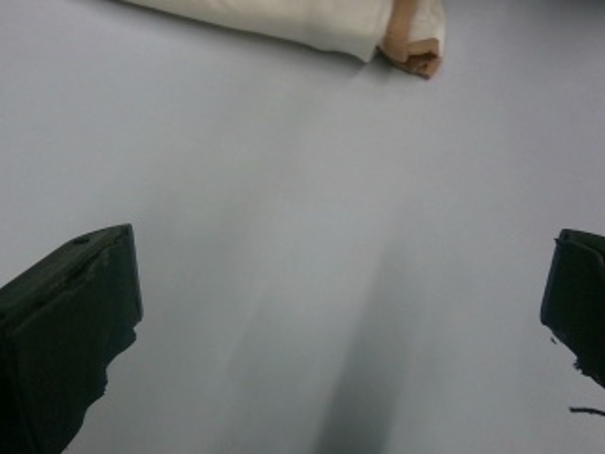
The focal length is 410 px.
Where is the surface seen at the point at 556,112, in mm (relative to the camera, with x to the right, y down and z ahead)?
(129, -58, 207)

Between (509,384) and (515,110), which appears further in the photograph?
(515,110)

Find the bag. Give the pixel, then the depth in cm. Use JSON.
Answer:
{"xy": [318, 23], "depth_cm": 19.1}

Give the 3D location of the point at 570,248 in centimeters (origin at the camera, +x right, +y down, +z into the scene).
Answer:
(5.3, 0.4, 8.1)

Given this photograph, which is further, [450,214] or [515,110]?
[515,110]

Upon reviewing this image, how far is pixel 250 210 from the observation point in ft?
0.531

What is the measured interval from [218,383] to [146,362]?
24 millimetres

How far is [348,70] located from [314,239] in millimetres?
97

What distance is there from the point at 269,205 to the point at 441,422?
9.8 cm

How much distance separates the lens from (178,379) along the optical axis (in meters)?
0.131

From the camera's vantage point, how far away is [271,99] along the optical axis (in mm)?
191

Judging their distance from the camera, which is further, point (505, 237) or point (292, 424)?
point (505, 237)

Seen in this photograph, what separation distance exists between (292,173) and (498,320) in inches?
3.86

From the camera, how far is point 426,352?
0.470 feet

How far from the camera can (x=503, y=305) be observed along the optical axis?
15.3 centimetres

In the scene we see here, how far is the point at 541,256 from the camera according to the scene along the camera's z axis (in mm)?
164

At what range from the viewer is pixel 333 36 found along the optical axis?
195 millimetres

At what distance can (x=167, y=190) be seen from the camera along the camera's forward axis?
16.3cm
